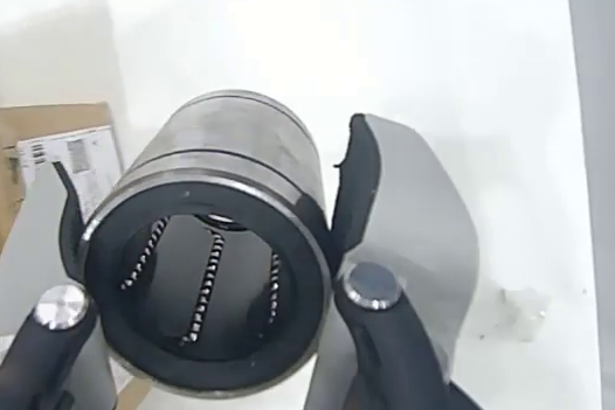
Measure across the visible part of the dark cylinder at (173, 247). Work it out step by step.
Actual size ≈ 4.7 cm
Edges: (83, 253), (328, 237)
Size in the image = sqrt((328 - 83)^2 + (253 - 237)^2) = 246 px
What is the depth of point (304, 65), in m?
0.411
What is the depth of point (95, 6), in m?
0.450
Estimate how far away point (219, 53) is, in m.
0.427
